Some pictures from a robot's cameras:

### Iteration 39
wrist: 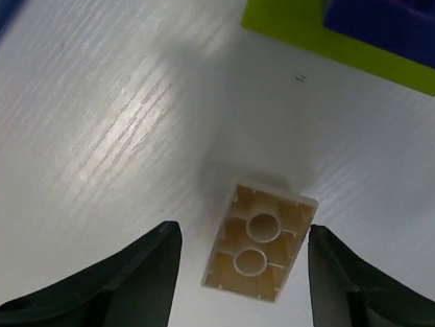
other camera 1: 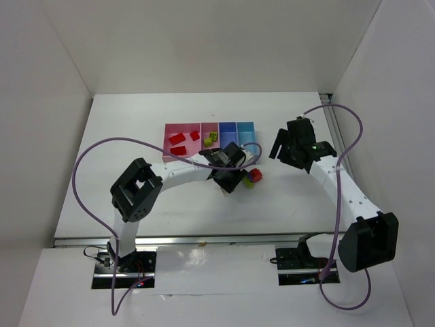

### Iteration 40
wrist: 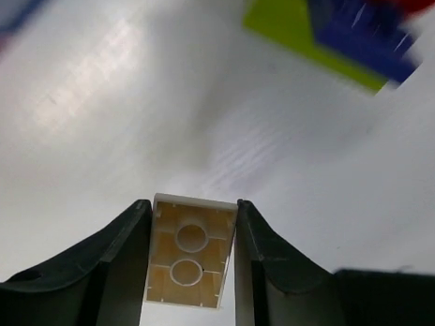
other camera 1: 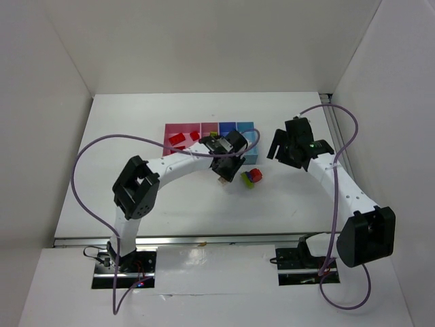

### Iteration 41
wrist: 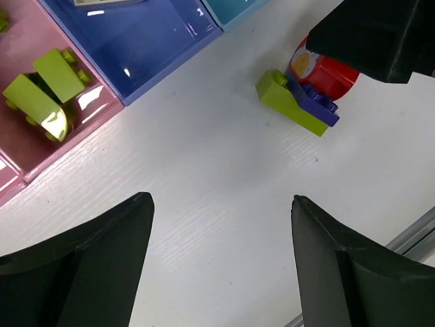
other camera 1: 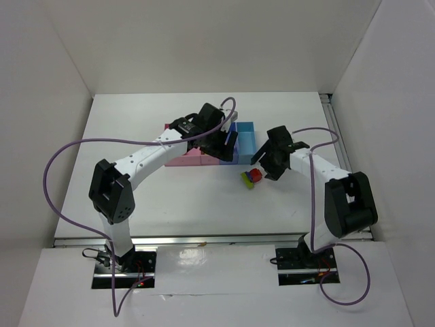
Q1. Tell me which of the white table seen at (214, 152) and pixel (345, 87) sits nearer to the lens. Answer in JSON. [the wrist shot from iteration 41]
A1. {"estimate": "pixel (345, 87)"}

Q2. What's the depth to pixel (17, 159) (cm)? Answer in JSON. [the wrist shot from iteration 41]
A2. {"estimate_cm": 20.7}

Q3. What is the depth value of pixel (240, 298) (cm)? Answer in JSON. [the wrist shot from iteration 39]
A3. {"estimate_cm": 18.7}

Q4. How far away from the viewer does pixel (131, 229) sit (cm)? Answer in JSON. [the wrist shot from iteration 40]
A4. {"estimate_cm": 11.0}

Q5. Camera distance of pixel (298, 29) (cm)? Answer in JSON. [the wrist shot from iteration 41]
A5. {"estimate_cm": 28.7}

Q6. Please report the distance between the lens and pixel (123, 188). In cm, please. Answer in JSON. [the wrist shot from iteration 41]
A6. {"estimate_cm": 29.2}

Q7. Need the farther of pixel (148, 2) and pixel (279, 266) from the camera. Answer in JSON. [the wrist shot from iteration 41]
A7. {"estimate": "pixel (279, 266)"}

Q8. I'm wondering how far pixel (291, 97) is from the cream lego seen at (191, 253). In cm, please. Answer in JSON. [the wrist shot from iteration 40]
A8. {"estimate_cm": 8.8}

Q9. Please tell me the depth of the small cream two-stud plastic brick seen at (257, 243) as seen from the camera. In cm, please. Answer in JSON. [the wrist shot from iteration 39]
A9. {"estimate_cm": 15.3}

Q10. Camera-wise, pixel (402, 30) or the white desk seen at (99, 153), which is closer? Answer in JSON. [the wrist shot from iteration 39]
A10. {"estimate": "pixel (402, 30)"}

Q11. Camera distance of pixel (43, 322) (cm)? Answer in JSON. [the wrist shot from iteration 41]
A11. {"estimate_cm": 7.0}

